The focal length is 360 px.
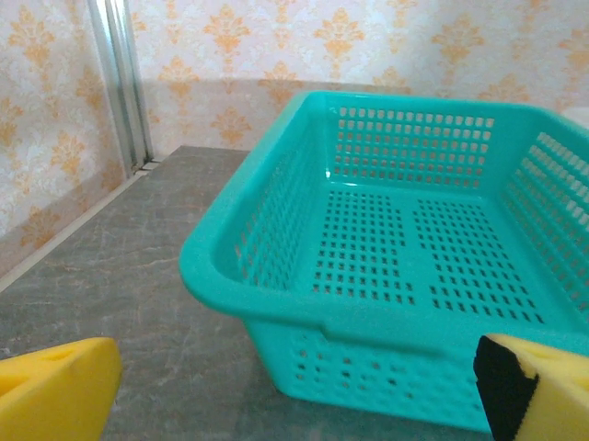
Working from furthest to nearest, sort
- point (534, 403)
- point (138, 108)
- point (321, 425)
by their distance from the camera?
point (138, 108), point (321, 425), point (534, 403)

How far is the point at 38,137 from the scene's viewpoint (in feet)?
1.247

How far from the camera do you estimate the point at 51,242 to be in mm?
391

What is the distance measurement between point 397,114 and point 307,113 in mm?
103

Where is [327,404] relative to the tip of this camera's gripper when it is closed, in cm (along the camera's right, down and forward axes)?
(2.0, 6.8, 10.7)

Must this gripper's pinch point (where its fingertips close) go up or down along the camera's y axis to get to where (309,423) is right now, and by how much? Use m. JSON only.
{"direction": "down", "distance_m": 0.073}

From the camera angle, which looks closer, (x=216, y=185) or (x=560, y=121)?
(x=560, y=121)

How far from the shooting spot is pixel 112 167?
0.513 m

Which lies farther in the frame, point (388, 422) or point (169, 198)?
point (169, 198)

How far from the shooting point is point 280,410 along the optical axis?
0.649 feet

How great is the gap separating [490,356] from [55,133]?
1.523 ft

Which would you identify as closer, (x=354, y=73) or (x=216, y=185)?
(x=216, y=185)

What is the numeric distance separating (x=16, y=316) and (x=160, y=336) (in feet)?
0.346

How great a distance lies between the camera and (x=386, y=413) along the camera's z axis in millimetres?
191

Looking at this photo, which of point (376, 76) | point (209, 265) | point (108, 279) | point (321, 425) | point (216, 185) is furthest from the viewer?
point (376, 76)

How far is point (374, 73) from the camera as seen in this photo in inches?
18.14

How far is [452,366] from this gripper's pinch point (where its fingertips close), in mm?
81

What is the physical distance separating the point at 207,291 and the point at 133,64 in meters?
0.471

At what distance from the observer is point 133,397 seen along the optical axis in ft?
0.660

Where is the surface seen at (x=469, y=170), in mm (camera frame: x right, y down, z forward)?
(202, -57, 405)

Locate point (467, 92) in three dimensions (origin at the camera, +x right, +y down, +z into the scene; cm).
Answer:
(22.5, -16.4, 45.5)

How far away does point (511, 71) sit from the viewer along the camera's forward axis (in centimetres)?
43.6

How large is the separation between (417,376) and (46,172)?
42.2cm

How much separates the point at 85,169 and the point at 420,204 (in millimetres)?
411

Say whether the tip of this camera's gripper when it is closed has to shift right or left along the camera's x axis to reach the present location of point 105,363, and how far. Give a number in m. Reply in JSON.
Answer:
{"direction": "left", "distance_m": 0.047}

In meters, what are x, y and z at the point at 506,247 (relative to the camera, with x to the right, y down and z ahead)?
(0.200, 0.024, 0.331)

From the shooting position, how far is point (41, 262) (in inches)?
11.81
